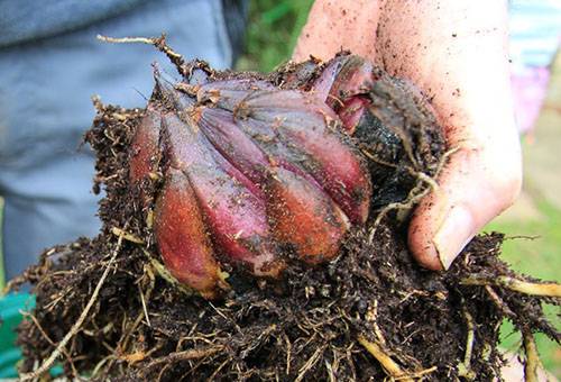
Q: How far is it from the reddish-brown scale located at <185, 236> over to the root located at <414, 192>?
A: About 2.7 inches
Q: How far does the reddish-brown scale located at <185, 236> extend at its longest?
A: About 1.5 inches
Q: distance camera the root located at <414, 192>
A: About 11.5 inches
